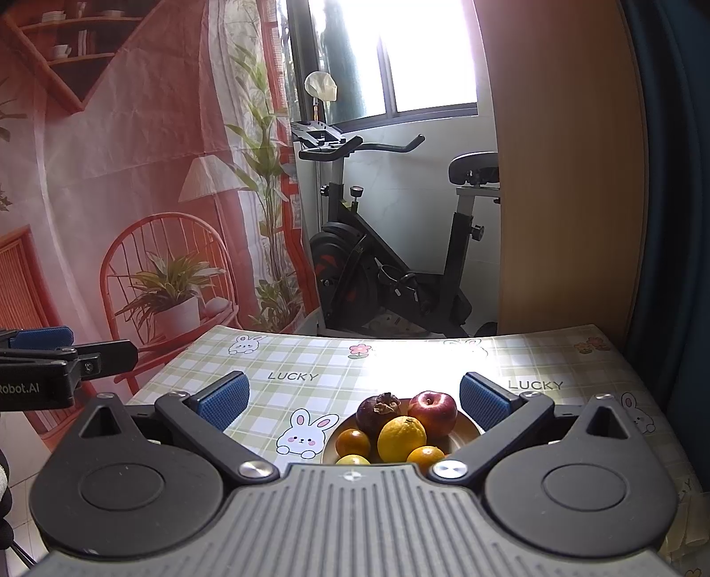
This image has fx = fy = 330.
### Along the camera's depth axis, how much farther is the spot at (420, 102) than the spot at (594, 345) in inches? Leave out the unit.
35.0

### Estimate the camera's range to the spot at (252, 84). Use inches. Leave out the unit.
38.3

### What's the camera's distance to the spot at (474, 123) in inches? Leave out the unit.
43.8

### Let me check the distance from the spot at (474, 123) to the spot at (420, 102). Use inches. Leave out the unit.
15.4

